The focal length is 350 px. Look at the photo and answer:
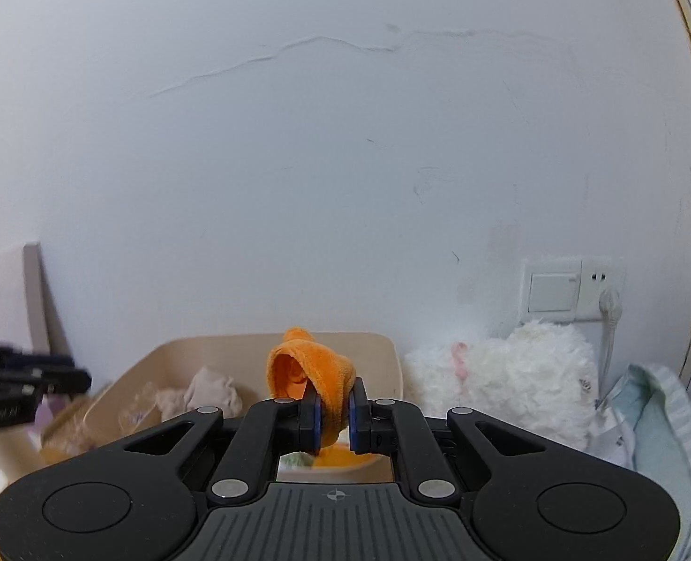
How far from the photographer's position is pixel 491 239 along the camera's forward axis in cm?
38.6

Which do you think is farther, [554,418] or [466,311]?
[466,311]

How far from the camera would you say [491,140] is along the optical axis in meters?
0.353

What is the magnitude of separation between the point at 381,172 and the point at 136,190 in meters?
0.334

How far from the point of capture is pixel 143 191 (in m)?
0.415

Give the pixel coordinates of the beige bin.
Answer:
[393,366]

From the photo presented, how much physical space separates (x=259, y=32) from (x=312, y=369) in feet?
1.357

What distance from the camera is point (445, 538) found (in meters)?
0.041

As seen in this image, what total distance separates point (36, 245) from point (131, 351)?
281 millimetres

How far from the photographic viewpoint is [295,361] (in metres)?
0.132

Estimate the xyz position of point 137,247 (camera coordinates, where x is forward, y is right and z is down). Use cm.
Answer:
(44.1, -30.1, -5.2)

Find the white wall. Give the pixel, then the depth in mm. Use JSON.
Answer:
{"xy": [338, 164], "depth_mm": 382}

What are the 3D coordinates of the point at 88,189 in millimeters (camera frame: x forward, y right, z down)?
(422, -396, -151)

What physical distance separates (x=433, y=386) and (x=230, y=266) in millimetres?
286

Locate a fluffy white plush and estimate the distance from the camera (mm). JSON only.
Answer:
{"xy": [526, 380], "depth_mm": 265}

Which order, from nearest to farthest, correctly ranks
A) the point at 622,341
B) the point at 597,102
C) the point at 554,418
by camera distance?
the point at 554,418 < the point at 597,102 < the point at 622,341

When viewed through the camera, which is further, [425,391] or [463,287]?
[463,287]

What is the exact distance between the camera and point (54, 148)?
0.406m

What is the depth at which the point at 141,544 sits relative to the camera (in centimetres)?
3.4

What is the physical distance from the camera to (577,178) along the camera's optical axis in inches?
13.77
